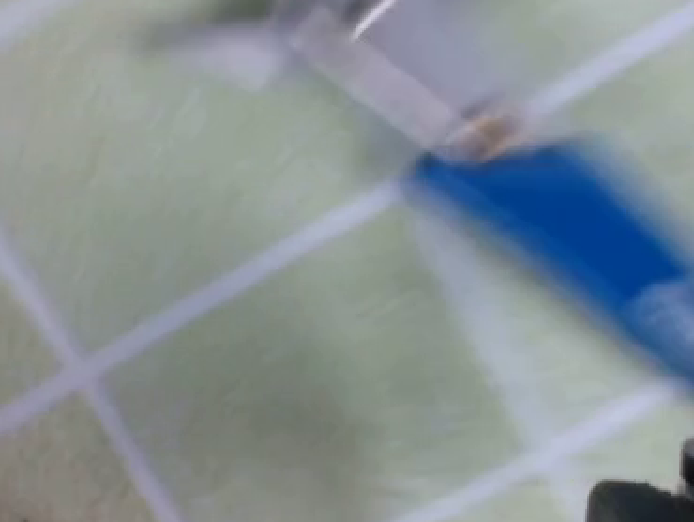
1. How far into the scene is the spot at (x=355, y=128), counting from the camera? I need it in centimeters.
Around 14.5 cm.
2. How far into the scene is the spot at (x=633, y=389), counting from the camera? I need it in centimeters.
Around 15.2 cm.
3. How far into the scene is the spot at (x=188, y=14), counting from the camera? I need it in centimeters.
Around 14.2 cm.
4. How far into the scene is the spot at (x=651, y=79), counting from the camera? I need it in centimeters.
Around 14.5 cm.
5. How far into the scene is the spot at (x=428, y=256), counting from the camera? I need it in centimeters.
Around 14.8 cm.
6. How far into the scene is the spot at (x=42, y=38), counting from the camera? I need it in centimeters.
Around 14.3 cm.
